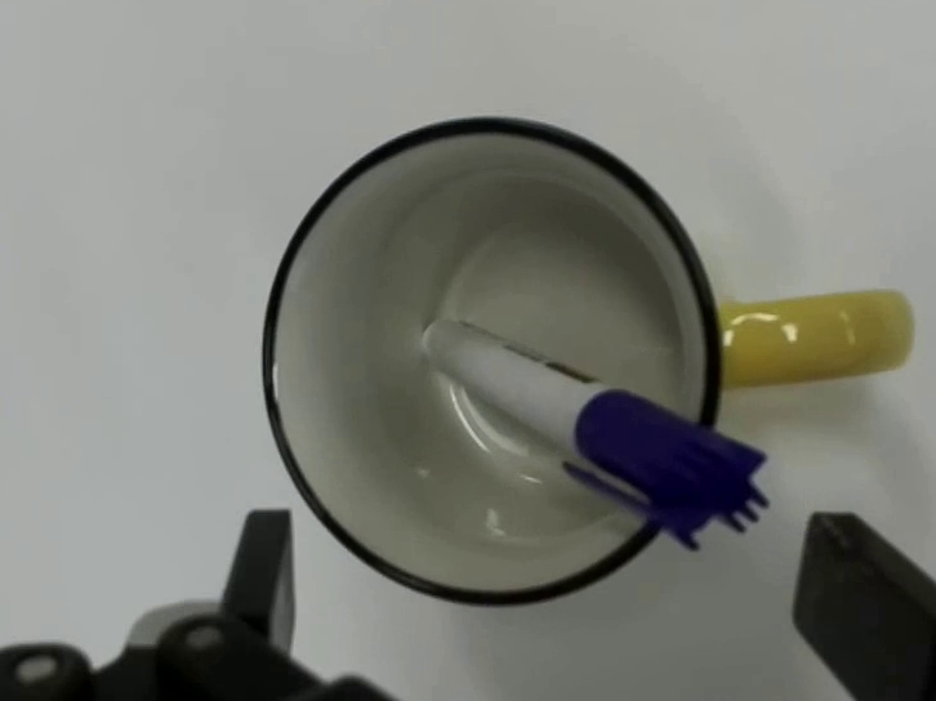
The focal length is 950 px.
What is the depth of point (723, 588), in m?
0.256
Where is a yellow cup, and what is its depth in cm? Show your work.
Position in the image: (830, 335)
Edges: (813, 296), (821, 378)
Size in pixels = sqrt((821 - 813)**2 + (378 - 296)**2) = 82 px
Physical size ~ 1.6 cm
Depth = focal length * physical size / size in pixels = 950 * 1.6 / 82 = 18.5 cm
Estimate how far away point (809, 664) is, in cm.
24.8
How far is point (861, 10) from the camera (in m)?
0.226
